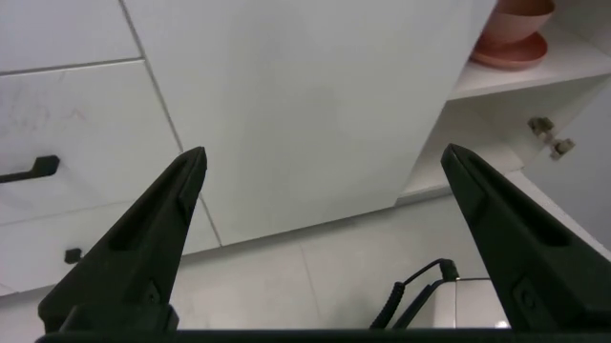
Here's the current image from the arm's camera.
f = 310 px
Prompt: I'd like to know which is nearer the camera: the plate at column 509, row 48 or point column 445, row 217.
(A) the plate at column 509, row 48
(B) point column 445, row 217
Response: (A)

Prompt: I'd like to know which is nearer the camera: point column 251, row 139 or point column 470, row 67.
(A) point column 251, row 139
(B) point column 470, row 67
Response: (A)

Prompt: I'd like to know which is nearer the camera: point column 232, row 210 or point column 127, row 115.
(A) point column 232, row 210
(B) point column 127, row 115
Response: (B)

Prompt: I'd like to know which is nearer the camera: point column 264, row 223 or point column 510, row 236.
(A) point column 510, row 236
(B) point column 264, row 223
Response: (A)

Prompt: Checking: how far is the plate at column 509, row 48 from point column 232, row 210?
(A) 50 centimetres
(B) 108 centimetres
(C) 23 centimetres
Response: (A)

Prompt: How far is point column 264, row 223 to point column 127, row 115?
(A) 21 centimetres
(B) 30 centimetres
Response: (B)

